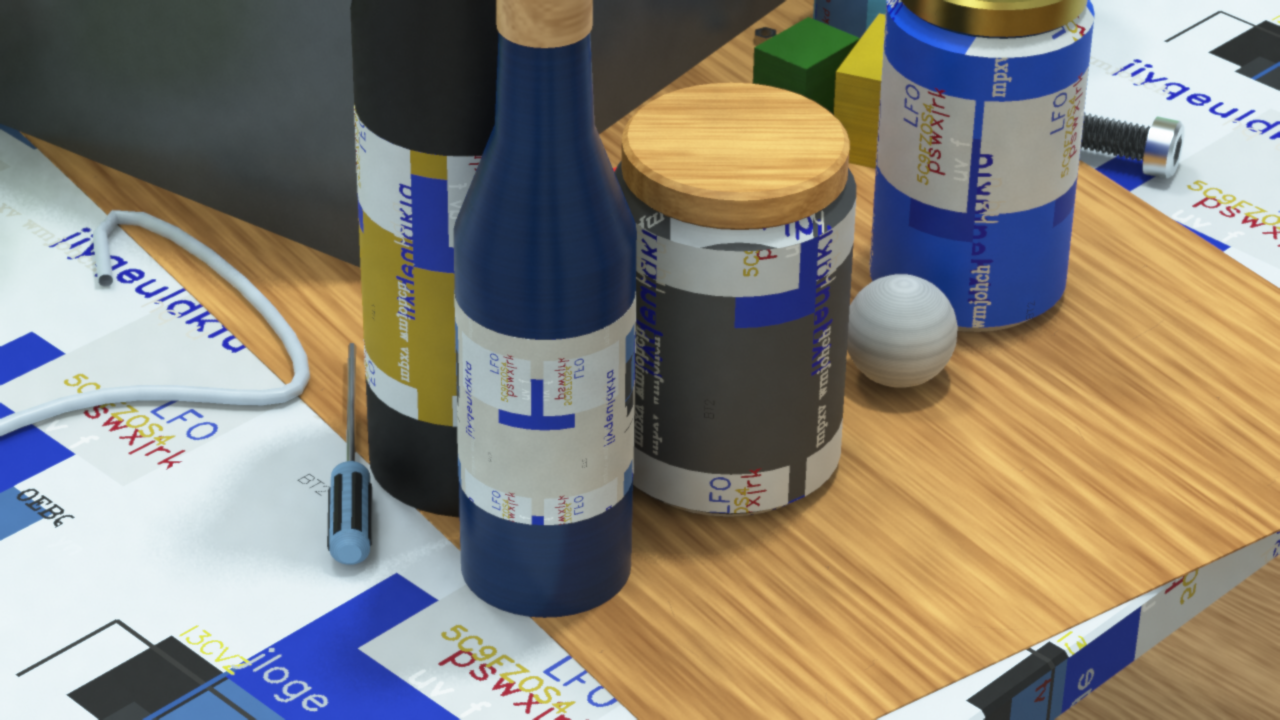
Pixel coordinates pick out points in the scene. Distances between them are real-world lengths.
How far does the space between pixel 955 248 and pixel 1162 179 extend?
0.165 m

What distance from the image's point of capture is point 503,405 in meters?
1.055

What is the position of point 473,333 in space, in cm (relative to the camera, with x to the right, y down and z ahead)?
(-5.4, -0.9, 104.8)

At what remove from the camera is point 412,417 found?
113.0 centimetres

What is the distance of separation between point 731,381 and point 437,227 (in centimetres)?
11.7

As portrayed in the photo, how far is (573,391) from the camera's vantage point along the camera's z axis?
1.050m

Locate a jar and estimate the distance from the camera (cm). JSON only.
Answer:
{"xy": [738, 295], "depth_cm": 109.0}

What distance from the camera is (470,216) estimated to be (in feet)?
3.392

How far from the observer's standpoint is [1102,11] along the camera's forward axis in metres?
1.475

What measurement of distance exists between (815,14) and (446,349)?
0.380 meters

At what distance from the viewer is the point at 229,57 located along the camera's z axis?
1270 millimetres

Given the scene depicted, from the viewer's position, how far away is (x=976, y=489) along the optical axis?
45.93 inches

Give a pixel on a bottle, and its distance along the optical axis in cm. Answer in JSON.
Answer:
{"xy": [545, 333], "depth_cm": 103.6}

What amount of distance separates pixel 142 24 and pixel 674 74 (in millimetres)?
247

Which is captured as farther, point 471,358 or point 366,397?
point 366,397

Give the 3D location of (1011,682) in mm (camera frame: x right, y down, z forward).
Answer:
(125, 108, 1079)

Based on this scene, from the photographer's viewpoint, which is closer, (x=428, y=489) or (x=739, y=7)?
(x=428, y=489)

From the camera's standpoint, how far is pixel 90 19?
130.8cm

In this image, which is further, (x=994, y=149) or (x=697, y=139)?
(x=994, y=149)
